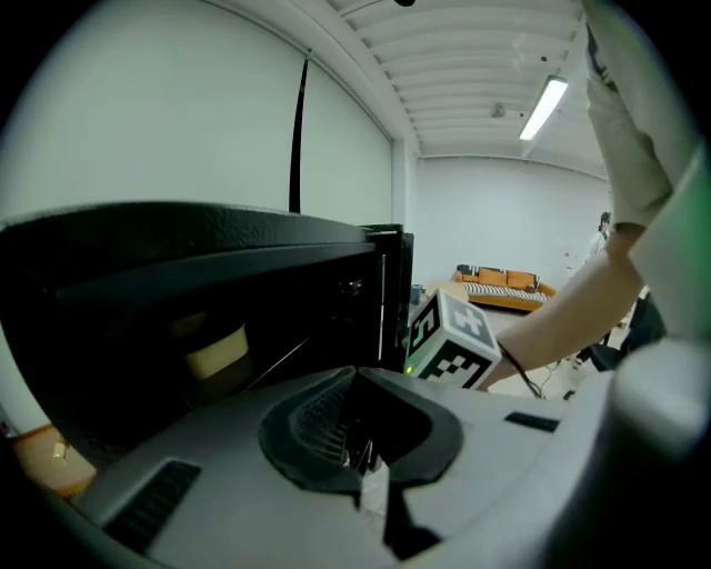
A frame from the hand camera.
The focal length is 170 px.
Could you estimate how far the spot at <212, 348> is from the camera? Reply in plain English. From the lens, the spot at <212, 348> is about 0.17 m away.
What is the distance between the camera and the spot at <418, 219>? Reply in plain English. The camera is separated from the spot at <418, 219> by 3.08 m.
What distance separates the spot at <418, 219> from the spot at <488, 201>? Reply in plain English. Measured point to point, the spot at <418, 219> and the spot at <488, 201> are 1.37 m apart.
